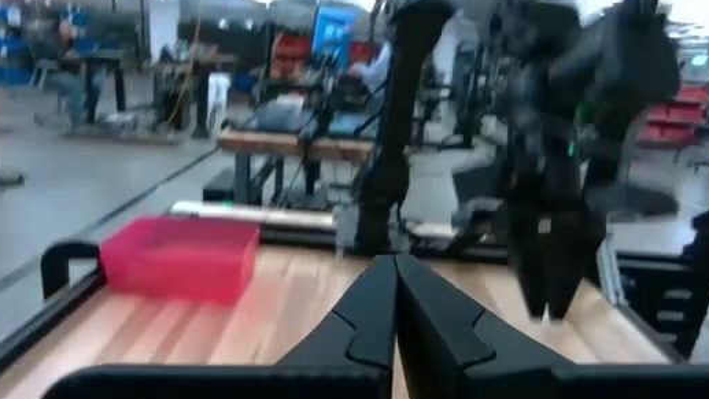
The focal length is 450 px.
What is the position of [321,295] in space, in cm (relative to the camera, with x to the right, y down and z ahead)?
(-4.6, 13.4, 62.3)

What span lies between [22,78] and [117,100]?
3.154 ft

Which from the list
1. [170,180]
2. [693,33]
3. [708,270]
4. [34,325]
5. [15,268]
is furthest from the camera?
[693,33]

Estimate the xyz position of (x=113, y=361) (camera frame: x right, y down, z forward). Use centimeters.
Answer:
(-25.0, 16.8, 45.8)

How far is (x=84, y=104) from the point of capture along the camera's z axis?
5.07 meters

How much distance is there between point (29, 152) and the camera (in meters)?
4.51

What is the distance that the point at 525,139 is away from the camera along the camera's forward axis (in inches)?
13.84

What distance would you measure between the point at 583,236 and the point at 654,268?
0.56 meters

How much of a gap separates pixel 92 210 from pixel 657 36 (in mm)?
3636

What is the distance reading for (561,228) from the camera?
337 millimetres

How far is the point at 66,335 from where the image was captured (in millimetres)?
489

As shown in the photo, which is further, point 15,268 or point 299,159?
point 15,268

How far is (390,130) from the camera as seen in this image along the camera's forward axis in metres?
0.69

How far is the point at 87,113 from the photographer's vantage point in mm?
5117

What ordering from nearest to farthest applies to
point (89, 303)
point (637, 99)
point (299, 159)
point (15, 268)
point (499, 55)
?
point (637, 99)
point (499, 55)
point (89, 303)
point (299, 159)
point (15, 268)

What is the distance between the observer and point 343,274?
0.69 metres

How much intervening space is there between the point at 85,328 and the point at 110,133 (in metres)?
5.52

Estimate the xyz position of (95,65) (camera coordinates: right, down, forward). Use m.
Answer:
(-2.864, -1.486, 4.882)

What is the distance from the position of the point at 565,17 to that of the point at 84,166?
4.83m

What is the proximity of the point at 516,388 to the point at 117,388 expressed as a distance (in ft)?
0.12

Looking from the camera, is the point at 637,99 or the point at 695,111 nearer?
the point at 637,99

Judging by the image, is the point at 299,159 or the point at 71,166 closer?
the point at 299,159

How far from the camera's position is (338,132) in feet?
6.67
